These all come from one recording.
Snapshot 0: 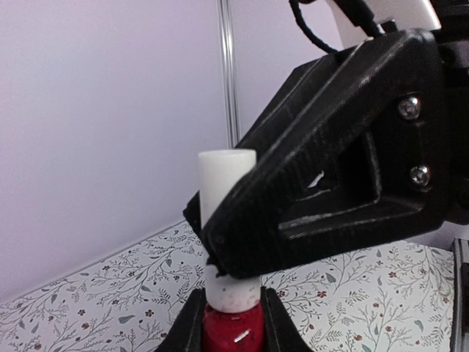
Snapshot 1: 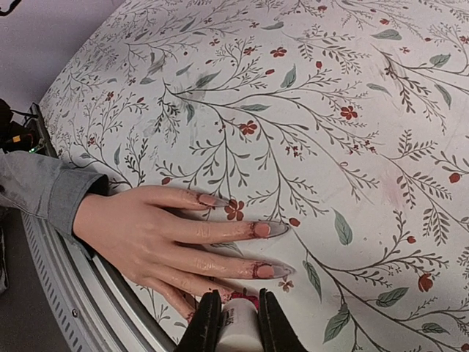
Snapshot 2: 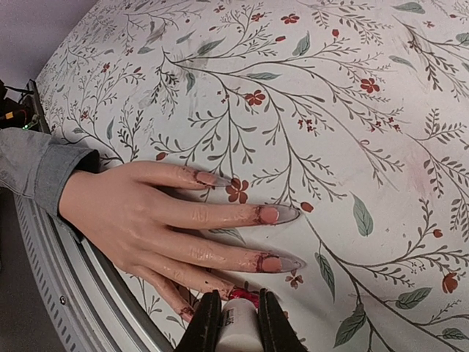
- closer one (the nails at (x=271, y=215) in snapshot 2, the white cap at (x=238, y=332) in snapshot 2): the white cap
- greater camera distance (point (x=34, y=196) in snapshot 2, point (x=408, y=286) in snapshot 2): point (x=34, y=196) in snapshot 2
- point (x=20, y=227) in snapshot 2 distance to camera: 279 mm
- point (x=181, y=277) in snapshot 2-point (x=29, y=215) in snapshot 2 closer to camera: point (x=181, y=277) in snapshot 2
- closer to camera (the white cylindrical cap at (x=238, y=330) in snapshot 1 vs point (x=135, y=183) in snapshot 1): the white cylindrical cap at (x=238, y=330) in snapshot 1
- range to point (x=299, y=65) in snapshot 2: 182 mm
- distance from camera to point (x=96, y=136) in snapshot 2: 254 mm
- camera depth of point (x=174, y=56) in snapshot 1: 306 mm
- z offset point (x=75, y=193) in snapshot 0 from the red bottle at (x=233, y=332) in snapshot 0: 436 mm
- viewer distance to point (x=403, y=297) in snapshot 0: 344 mm
